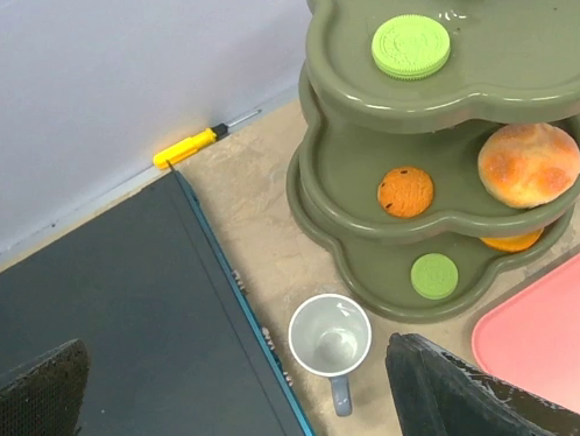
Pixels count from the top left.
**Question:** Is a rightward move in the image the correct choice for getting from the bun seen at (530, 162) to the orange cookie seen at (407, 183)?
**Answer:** no

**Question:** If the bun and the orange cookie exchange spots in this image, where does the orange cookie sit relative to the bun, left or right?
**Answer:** right

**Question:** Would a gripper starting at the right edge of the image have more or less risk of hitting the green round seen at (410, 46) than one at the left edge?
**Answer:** more

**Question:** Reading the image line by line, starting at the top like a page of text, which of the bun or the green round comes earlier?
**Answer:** the green round

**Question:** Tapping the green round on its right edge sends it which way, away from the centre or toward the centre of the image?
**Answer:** toward the centre

